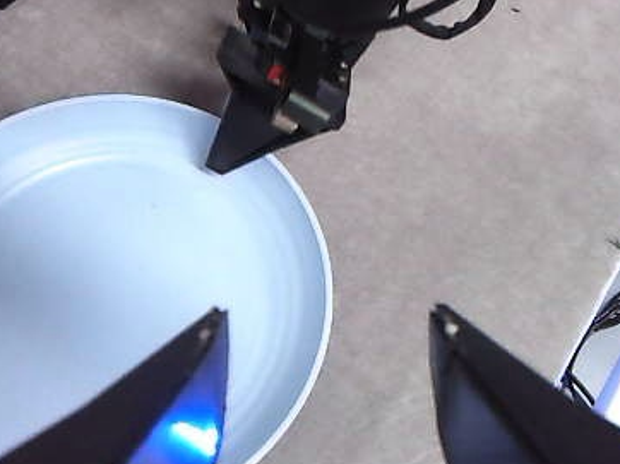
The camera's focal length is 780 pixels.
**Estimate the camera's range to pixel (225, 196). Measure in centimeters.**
about 39.4 centimeters

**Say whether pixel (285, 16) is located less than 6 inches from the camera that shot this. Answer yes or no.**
no

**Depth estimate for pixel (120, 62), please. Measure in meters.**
about 0.428 meters

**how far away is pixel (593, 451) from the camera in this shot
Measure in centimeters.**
about 8.5 centimeters

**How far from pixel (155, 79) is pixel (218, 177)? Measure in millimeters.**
about 75 millimeters

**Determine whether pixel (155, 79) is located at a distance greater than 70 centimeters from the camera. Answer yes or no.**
no

